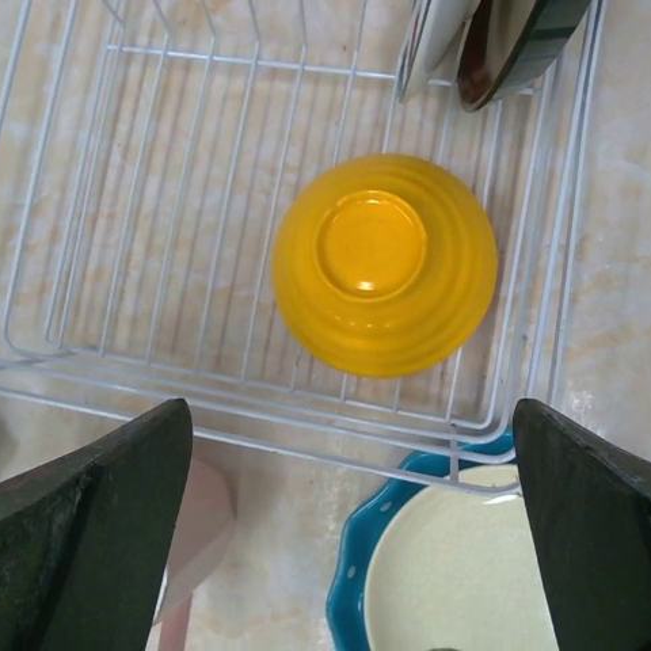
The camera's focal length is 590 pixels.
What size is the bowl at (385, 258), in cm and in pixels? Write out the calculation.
Physical size ≈ 12.0 cm
Edges: (271, 265), (497, 265)
Apparent size = 497 - 271 = 226 px
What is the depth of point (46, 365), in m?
0.382
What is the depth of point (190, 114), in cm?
38.4
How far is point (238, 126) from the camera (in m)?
0.378
